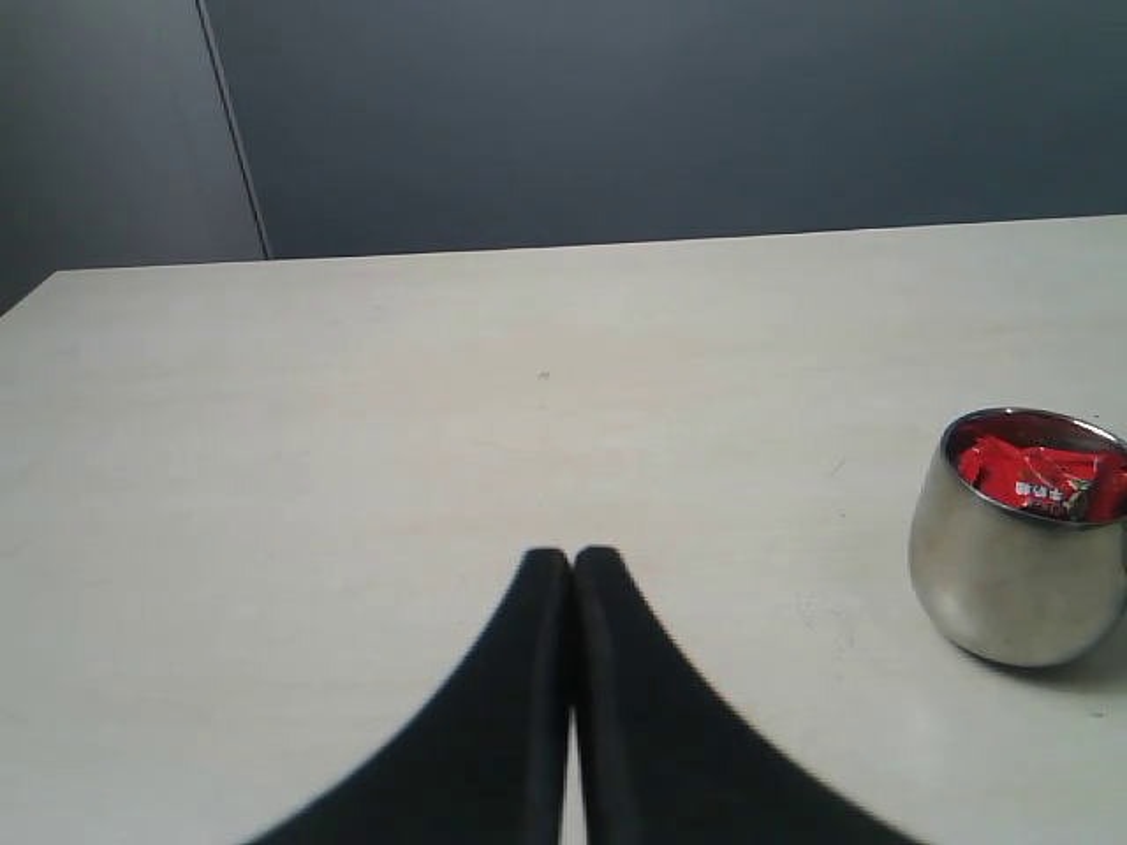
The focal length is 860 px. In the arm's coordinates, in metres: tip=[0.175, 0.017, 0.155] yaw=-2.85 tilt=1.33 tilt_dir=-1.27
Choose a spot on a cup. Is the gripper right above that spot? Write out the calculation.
Cup: pixel (1020, 564)
Going straight down, the gripper lands: below the picture
Gap right in the picture ≈ 0.157 m
Gap up in the picture ≈ 0.139 m
Picture right, in the arm's axes = (cos(yaw), sin(yaw)) = (cos(-2.85), sin(-2.85)) = (-0.958, -0.287)
Picture up, in the arm's axes = (-sin(yaw), cos(yaw)) = (0.287, -0.958)
Move = gap right × picture right + gap up × picture up = 0.157 × (-0.958, -0.287) + 0.139 × (0.287, -0.958) = (-0.111, -0.178) m
New position = tip + move = (0.175, 0.017) + (-0.111, -0.178) = (0.064, -0.161) m
Length of the move = √((-0.111)² + (-0.178)²) = 0.210 m
Lined up (within 0.02 m)? 0.210 ≥ 0.02, so no
